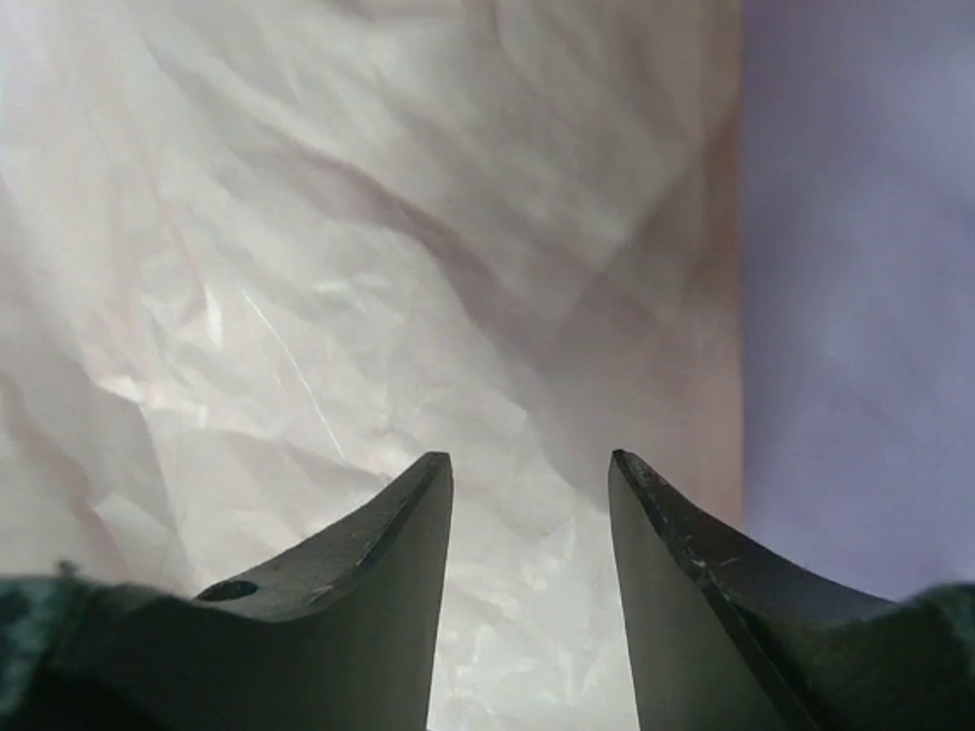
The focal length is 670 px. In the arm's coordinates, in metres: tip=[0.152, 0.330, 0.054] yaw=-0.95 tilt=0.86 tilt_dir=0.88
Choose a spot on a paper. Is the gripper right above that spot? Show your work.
Paper: pixel (323, 231)
Going straight down, the gripper lands at: (565, 447)
Error right in the image ≈ -0.070 m
Error up in the image ≈ 0.061 m
Image right, in the arm's axes = (cos(yaw), sin(yaw)) = (cos(-0.95), sin(-0.95)) = (0.582, -0.813)
Image up, in the arm's axes = (-sin(yaw), cos(yaw)) = (0.813, 0.582)
Move = error right × image right + error up × image up = -0.070 × (0.582, -0.813) + 0.061 × (0.813, 0.582) = (0.009, 0.092) m
Goal = tip + move = (0.152, 0.330) + (0.009, 0.092) = (0.161, 0.422) m
Distance to move = √(0.009² + 0.092²) = 0.092 m
Lined up (within 0.02 m)? 0.092 ≥ 0.02, so no
